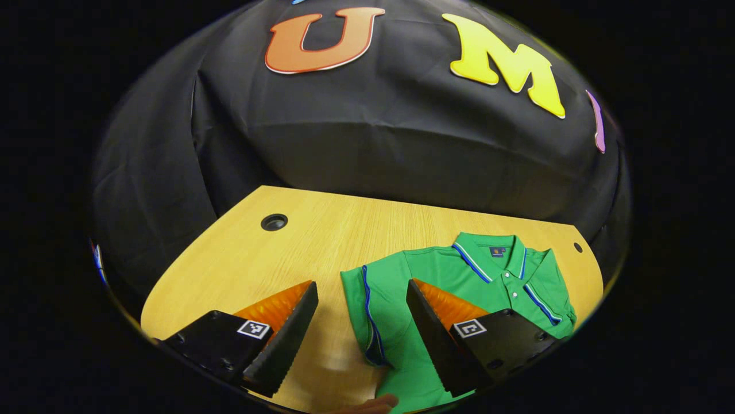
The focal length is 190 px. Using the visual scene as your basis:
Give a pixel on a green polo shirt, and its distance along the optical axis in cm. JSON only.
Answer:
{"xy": [459, 276], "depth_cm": 23.0}

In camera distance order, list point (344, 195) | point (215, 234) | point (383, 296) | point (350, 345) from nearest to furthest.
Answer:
point (350, 345), point (383, 296), point (215, 234), point (344, 195)

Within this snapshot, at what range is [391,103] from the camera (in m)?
0.303

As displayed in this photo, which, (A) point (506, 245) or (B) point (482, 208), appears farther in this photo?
(B) point (482, 208)

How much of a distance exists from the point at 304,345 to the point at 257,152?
472 mm

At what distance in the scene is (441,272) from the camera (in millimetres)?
238

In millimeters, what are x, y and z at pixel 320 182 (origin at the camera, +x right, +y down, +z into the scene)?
(-107, -76, 424)

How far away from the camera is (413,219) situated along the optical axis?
14.10 inches

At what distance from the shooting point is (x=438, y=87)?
264mm

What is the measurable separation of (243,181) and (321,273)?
0.424 m

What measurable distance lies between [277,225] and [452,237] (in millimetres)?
327

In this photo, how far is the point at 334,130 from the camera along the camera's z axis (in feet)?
1.140

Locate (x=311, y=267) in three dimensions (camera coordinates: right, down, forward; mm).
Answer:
(-76, 90, 239)

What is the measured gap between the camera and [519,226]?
0.344 m

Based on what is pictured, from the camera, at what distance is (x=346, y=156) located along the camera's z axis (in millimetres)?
378

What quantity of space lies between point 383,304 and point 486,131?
40.5 cm

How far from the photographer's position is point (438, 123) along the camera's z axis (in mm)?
310

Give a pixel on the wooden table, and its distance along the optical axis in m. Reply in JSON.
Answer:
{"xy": [310, 241], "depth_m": 0.283}

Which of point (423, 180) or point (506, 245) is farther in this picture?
point (423, 180)
